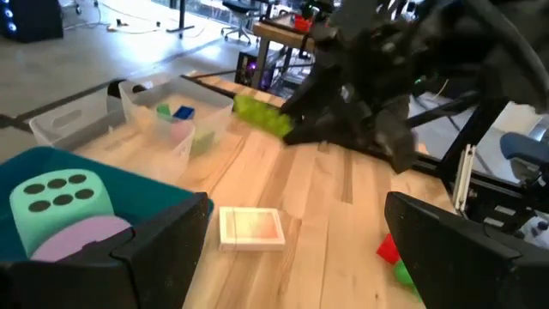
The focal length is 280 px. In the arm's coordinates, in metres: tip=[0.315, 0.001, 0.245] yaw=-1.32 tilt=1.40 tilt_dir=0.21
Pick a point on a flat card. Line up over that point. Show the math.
Flat card: at (251, 229)
Spot straight below the gripper: below the image
Error right in the image ~ 0.006 m
Error up in the image ~ 0.207 m
Image right, in the arm's axes = (cos(yaw), sin(yaw)) = (cos(-1.32), sin(-1.32)) = (0.248, -0.969)
Image up, in the arm's axes = (-sin(yaw), cos(yaw)) = (0.969, 0.248)
Move = error right * image right + error up * image up = 0.006 * (0.248, -0.969) + 0.207 * (0.969, 0.248) = (0.202, 0.046) m
Target = tip + move = (0.315, 0.001) + (0.202, 0.046) = (0.517, 0.047) m
Distance to move = sqrt(0.202**2 + 0.046**2) = 0.207 m
Lined up already (within 0.02 m)? 0.207 >= 0.02, so no
